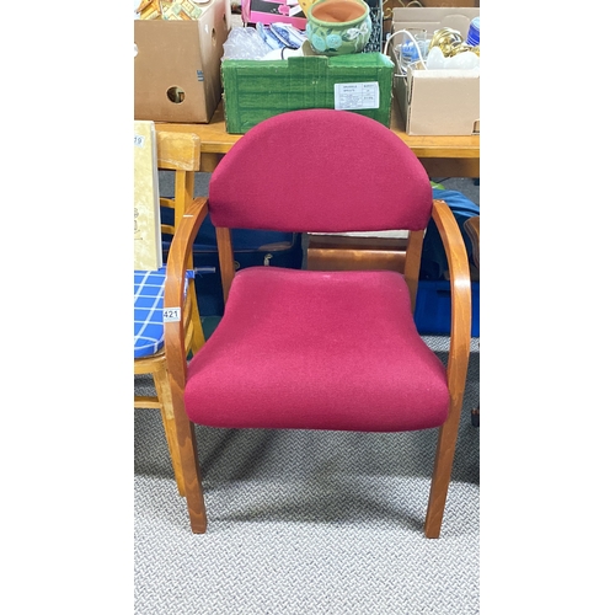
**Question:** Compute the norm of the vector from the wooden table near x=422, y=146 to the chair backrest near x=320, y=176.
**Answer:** 0.28 m

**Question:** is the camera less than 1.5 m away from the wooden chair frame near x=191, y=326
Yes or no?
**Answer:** no

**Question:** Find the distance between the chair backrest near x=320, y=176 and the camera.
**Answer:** 2.14 m

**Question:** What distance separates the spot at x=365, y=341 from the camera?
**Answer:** 1.98 m

